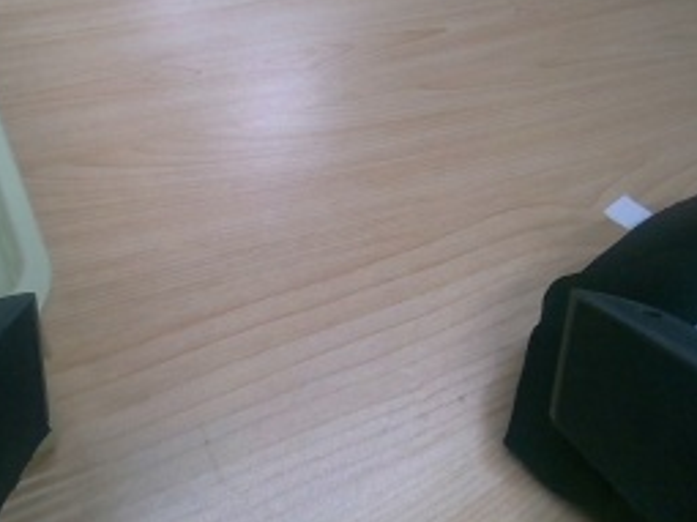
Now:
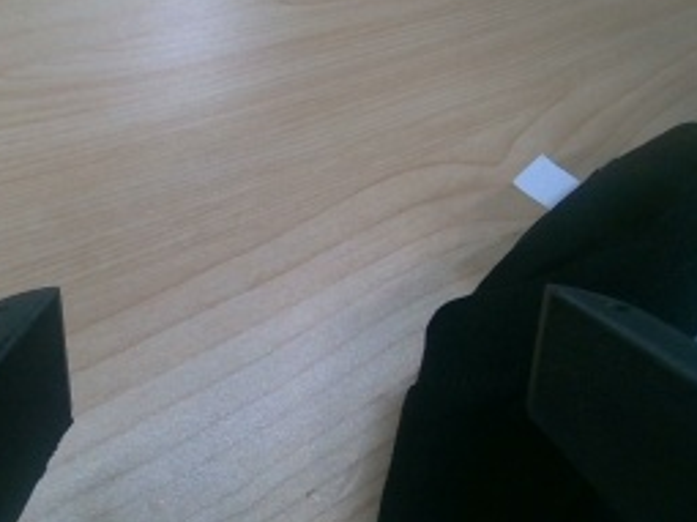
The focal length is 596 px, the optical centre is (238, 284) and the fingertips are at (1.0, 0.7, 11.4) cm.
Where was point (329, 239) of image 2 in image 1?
[467, 246]
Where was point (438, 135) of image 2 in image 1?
[543, 184]
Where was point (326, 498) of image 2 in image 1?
[471, 402]
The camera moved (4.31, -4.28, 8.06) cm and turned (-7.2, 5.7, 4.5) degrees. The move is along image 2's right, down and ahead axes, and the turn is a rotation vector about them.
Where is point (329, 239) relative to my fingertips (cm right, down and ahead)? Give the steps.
Same point in image 1: (467, 246)
Lens distortion: small
Corrected for the turn = (467, 246) rotated by (7.2, -5.7, -4.5) degrees = (398, 157)
Disparity in y = 157 - 239 = -82 px
Pixels from centre = 157 - 284 = -127 px
Depth = (focal length * move down - pixels from centre * move ahead) / disparity = (596 * (-4.28) - (-127) * 8.06) / (-82) = (-2550.88 - (-1023.62)) / (-82) = -1527.26 / (-82) = 18.6 cm
Right of the camera = (x - centre x) * depth / focal length = (329 - 238) * 18.6 / 596 = 2.8 cm
Down from the camera = (y - centre y) * depth / focal length = (239 - 284) * 18.6 / 596 = -1.4 cm
From the fingertips = (right, down, depth) - fingertips = (2.8, -1.4, 18.6) - (1.0, 0.7, 11.4) = (1.8, -2.1, 7.2) cm
Would the fingertips close on that exact spot? no
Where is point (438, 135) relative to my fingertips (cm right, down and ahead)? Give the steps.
Same point in image 1: (543, 184)
Lens distortion: small
Corrected for the turn = (543, 184) rotated by (7.2, -5.7, -4.5) degrees = (468, 90)
Disparity in y = 90 - 135 = -45 px
Pixels from centre = 90 - 284 = -194 px
Depth = (focal length * move down - pixels from centre * move ahead) / disparity = (596 * (-4.28) - (-194) * 8.06) / (-45) = (-2550.88 - (-1563.64)) / (-45) = -987.24 / (-45) = 21.9 cm
Right of the camera = (x - centre x) * depth / focal length = (438 - 238) * 21.9 / 596 = 7.3 cm
Down from the camera = (y - centre y) * depth / focal length = (135 - 284) * 21.9 / 596 = -5.5 cm
From the fingertips = (right, down, depth) - fingertips = (7.3, -5.5, 21.9) - (1.0, 0.7, 11.4) = (6.3, -6.2, 10.5) cm
Would the fingertips close on that exact spot? no
